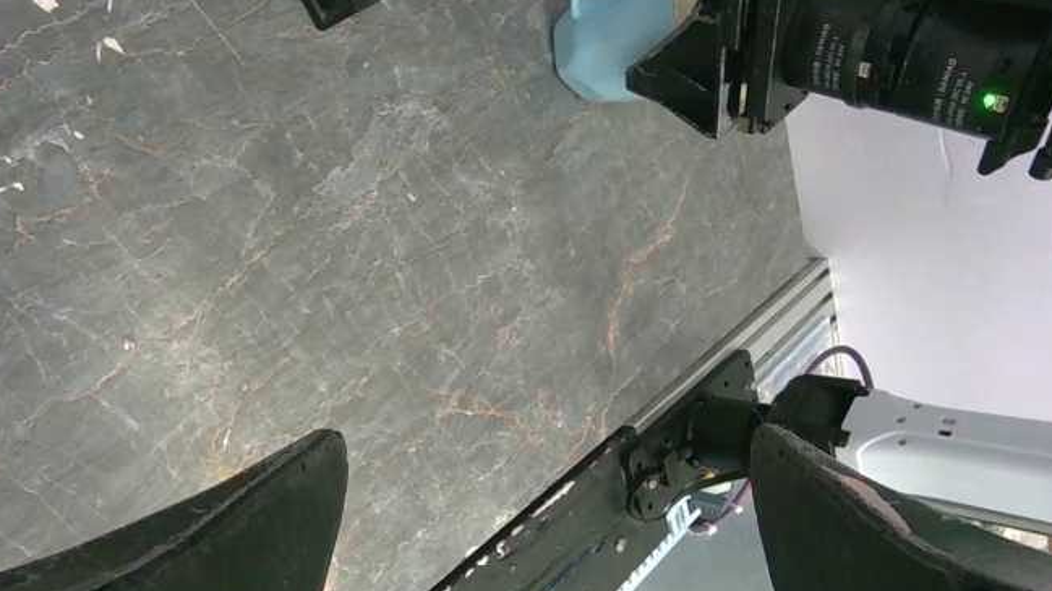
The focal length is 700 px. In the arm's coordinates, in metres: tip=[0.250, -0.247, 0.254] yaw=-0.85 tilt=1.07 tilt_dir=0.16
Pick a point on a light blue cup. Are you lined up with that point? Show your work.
Light blue cup: at (616, 21)
Spot straight below the gripper: (181, 376)
Gap right in the picture ≈ 0.227 m
Gap up in the picture ≈ 0.207 m
Picture right, in the arm's axes = (cos(yaw), sin(yaw)) = (cos(-0.85), sin(-0.85)) = (0.660, -0.751)
Picture up, in the arm's axes = (-sin(yaw), cos(yaw)) = (0.751, 0.660)
Move = gap right × picture right + gap up × picture up = 0.227 × (0.660, -0.751) + 0.207 × (0.751, 0.660) = (0.305, -0.034) m
New position = tip + move = (0.250, -0.247) + (0.305, -0.034) = (0.555, -0.281) m
Length of the move = √(0.305² + (-0.034)²) = 0.307 m
Lined up (within 0.02 m)? 0.307 ≥ 0.02, so no
